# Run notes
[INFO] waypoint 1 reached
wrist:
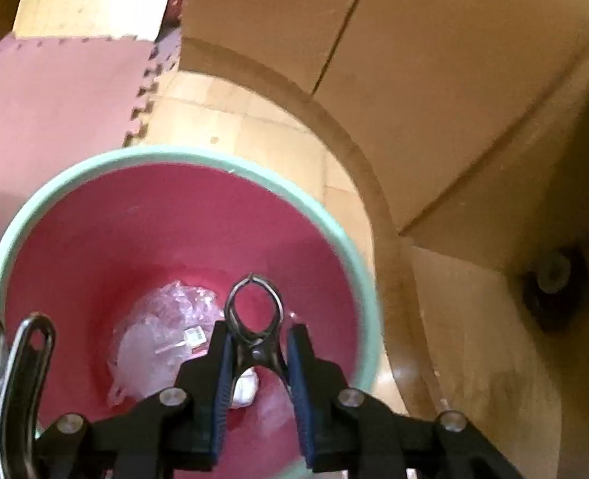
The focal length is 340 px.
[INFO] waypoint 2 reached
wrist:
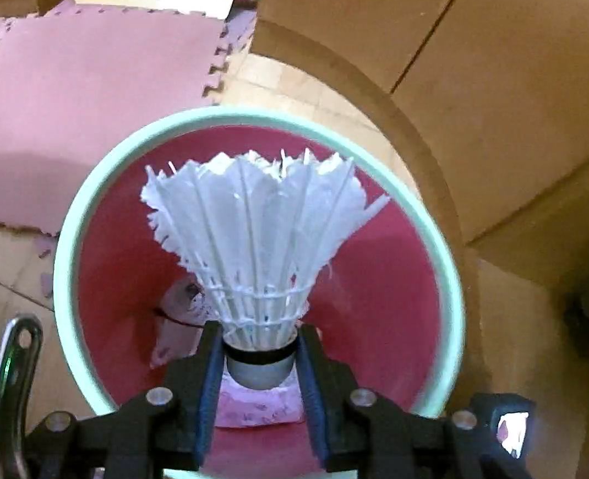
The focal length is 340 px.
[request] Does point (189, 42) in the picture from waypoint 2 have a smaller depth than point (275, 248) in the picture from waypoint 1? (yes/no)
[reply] No.
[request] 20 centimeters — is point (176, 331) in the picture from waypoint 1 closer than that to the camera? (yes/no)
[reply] No.
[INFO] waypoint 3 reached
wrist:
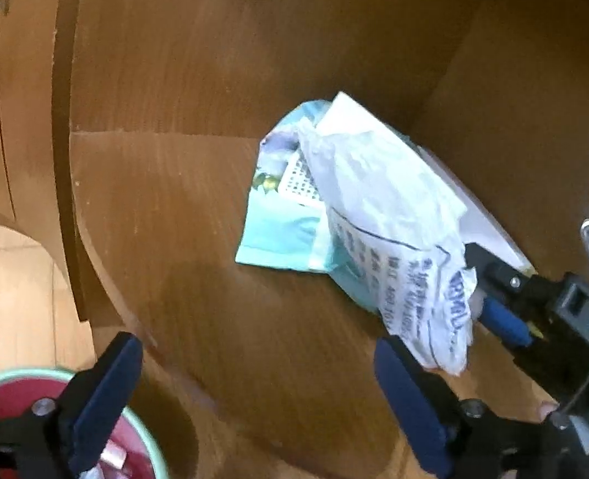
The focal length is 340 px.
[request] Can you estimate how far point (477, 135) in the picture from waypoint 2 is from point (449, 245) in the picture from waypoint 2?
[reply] ~17 centimeters.
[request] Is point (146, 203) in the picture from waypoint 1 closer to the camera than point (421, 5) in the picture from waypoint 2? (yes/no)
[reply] Yes.
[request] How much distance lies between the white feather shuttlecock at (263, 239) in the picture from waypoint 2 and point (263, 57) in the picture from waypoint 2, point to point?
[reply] ~64 centimeters.
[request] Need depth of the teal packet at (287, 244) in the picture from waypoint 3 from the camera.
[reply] ~18 centimeters.
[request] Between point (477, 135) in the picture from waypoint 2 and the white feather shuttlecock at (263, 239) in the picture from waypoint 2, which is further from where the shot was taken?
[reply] Point (477, 135) in the picture from waypoint 2.
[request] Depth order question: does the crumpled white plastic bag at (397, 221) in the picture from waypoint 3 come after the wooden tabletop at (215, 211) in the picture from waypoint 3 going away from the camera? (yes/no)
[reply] No.
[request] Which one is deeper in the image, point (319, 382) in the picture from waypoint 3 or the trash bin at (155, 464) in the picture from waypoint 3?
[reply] The trash bin at (155, 464) in the picture from waypoint 3.
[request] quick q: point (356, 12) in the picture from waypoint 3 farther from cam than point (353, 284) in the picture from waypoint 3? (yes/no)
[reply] Yes.
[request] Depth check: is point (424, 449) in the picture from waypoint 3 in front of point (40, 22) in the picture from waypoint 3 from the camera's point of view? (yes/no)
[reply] Yes.
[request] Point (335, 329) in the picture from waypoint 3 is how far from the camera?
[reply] ~18 centimeters.
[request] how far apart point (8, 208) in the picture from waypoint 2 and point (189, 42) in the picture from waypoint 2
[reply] ~45 centimeters.
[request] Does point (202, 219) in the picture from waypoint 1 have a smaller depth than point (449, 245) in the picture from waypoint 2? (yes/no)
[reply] Yes.
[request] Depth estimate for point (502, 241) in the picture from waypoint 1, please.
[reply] ~39 centimeters.
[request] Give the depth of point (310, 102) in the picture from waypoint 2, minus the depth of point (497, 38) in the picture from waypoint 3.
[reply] 34 centimeters.
